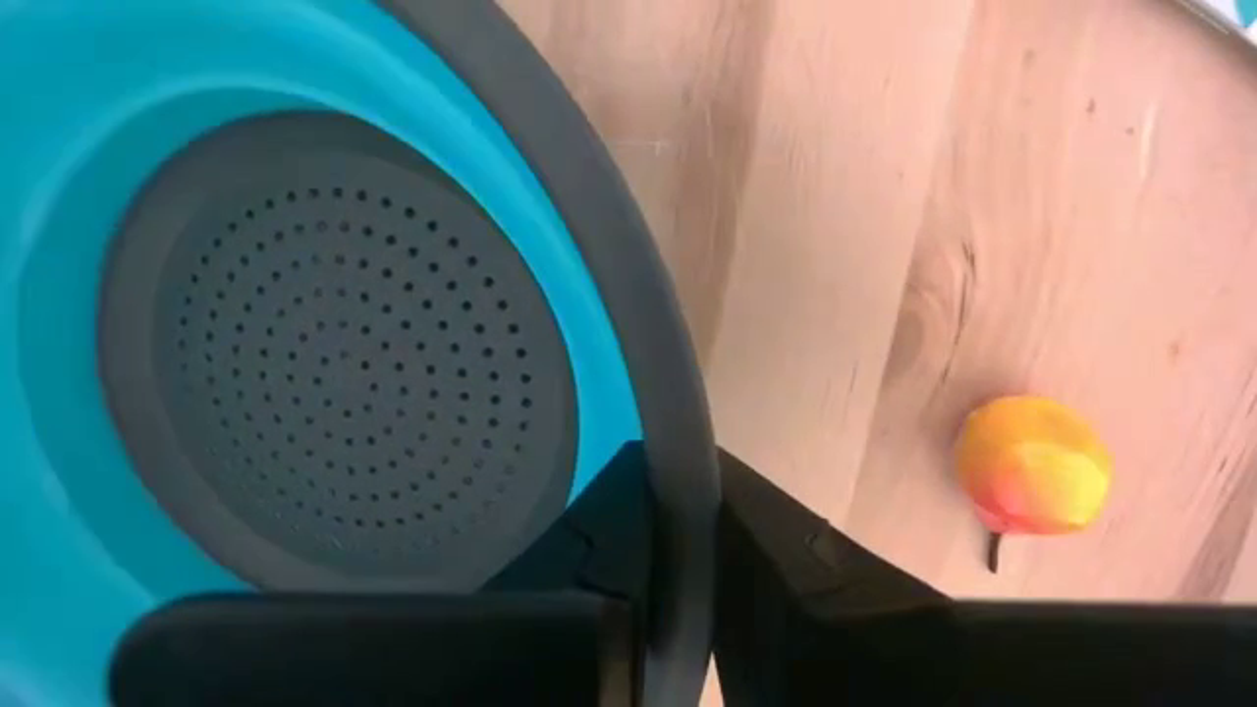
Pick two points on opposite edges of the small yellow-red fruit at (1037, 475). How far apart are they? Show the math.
Real size ≈ 3.1 cm
Endpoints: (1010, 398), (1058, 533)
Size in pixels = √((1058 − 1010)² + (533 − 398)²) = 143 px
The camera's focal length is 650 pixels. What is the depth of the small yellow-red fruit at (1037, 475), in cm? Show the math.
Depth = focal length × real size ÷ size in pixels = 650 × 3.1 ÷ 143 = 14.1 cm
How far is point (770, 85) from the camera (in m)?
0.14
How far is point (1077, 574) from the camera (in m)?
0.16
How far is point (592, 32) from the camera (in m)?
0.15
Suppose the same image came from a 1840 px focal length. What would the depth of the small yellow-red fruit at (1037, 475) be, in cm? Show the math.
Depth = focal length × real size ÷ size in pixels = 1840 × 3.1 ÷ 143 = 39.9 cm
